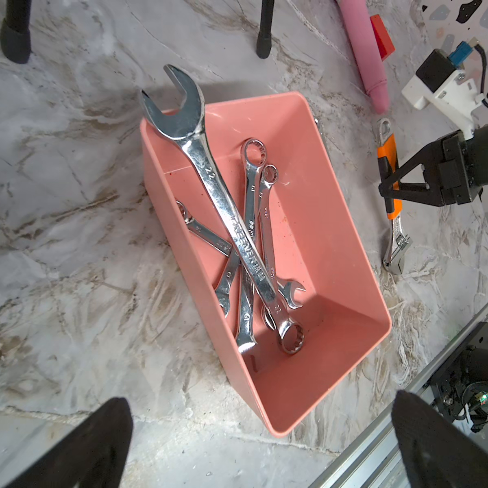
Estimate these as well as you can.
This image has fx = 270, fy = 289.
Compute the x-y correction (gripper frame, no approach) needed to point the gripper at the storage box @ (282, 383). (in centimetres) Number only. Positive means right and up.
+1.7, -12.6
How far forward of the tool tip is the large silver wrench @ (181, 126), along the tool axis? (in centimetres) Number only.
14.1
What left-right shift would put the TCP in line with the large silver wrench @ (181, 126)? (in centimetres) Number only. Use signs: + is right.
-5.5
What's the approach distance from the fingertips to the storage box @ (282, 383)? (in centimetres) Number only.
11.3
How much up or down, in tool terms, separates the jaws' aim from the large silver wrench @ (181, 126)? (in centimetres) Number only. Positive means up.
+7.6
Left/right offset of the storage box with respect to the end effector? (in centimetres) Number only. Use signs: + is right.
+1.7
